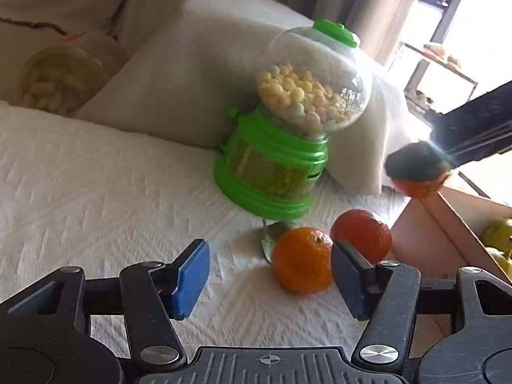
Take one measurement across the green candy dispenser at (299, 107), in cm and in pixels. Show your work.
True size: about 15.1 cm
Edges: (243, 207), (344, 27)
Size in pixels = sqrt((344 - 243)^2 + (207 - 27)^2) = 206 px
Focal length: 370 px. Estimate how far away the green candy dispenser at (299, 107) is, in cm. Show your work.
Depth = focal length * true size / size in pixels = 370 * 15.1 / 206 = 27.1 cm
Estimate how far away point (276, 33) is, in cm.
28.5
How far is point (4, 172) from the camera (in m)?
0.19
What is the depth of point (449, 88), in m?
2.12
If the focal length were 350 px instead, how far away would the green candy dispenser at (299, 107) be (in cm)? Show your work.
Depth = focal length * true size / size in pixels = 350 * 15.1 / 206 = 25.7 cm
